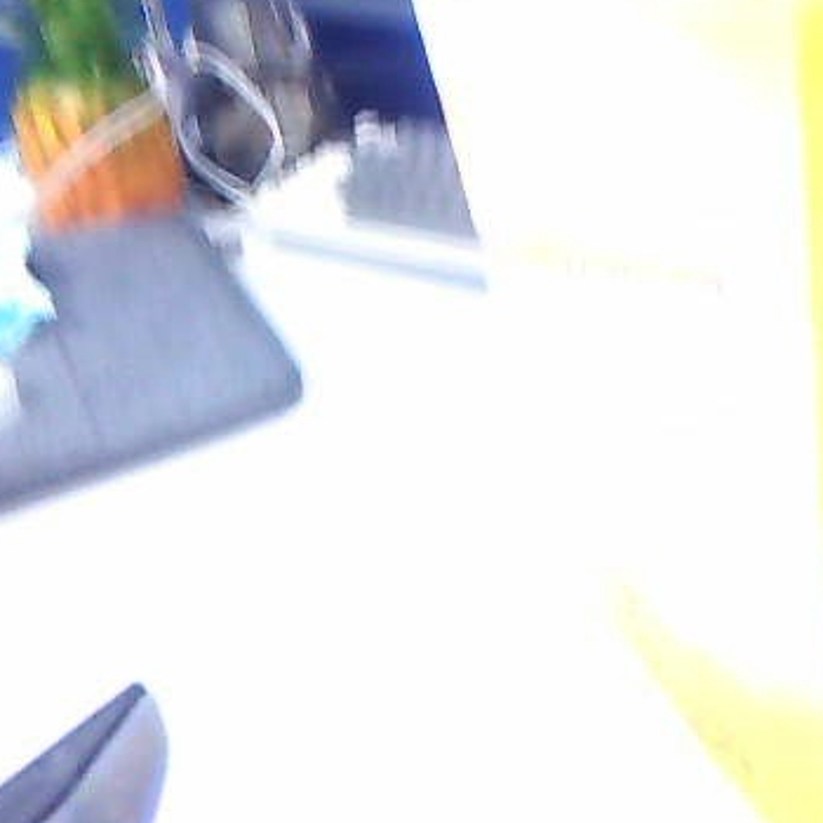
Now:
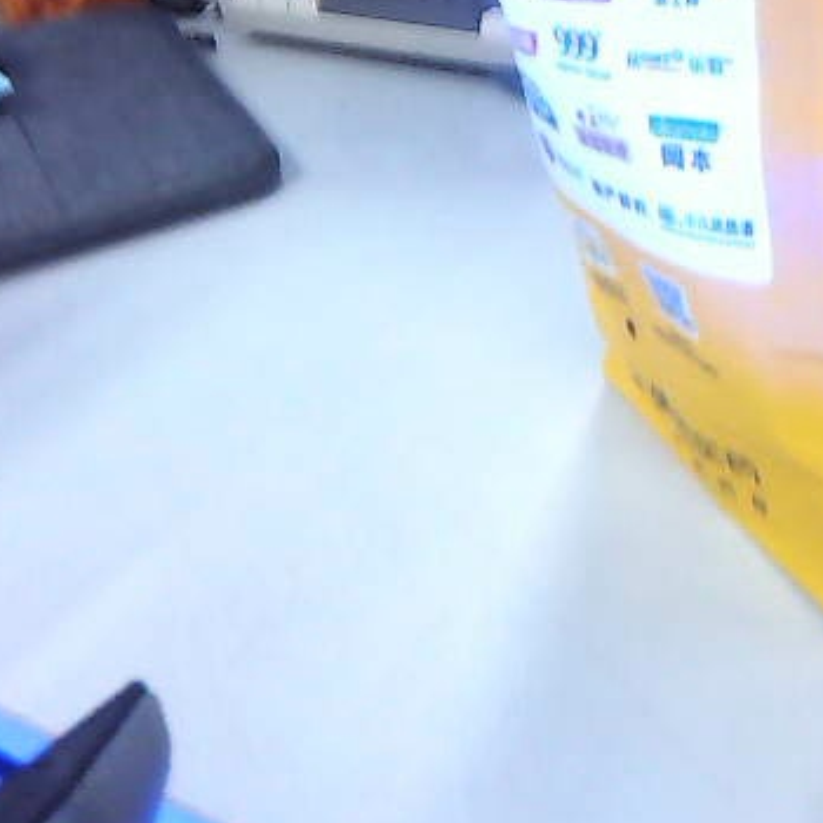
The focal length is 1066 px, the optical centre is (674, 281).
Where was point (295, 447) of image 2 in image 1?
[316, 699]
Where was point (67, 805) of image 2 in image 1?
on the gripper
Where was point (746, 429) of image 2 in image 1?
[738, 714]
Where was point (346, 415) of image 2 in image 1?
[364, 663]
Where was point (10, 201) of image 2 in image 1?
[50, 427]
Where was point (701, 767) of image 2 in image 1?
out of view
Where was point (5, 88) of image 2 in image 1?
[50, 313]
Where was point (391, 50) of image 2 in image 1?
[408, 261]
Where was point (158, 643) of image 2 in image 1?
out of view
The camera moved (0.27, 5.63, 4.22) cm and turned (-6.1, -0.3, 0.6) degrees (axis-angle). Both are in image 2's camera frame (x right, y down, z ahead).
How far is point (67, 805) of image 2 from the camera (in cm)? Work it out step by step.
Match in image 1: it moves with the camera, so can't triangulate
Depth by eye: about 7.9 cm
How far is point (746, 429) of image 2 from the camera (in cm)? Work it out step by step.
Match in image 1: (738, 714)
Lens distortion: small
Without the rotation = (738, 714) rotated by (6.1, 0.3, -0.6) degrees = (745, 586)
Disparity in y = 586 - 429 = 157 px
Pixels from centre = 586 - 281 = 305 px
Depth = (focal length * move down - pixels from centre * move ahead) / disparity = (1066 * 5.63 - 305 * 4.22) / 157 = (6001.58 - 1287.1) / 157 = 4714.48 / 157 = 30.0 cm
